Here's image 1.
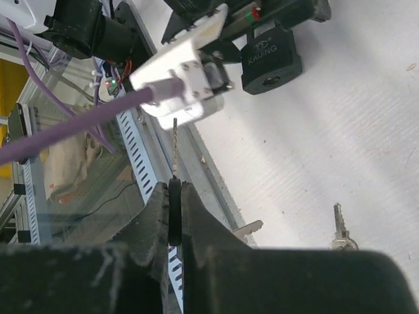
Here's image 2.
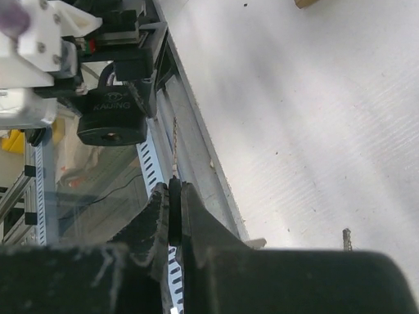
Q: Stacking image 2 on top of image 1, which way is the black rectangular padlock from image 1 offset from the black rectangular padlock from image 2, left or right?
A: right
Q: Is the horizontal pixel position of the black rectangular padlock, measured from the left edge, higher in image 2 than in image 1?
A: no
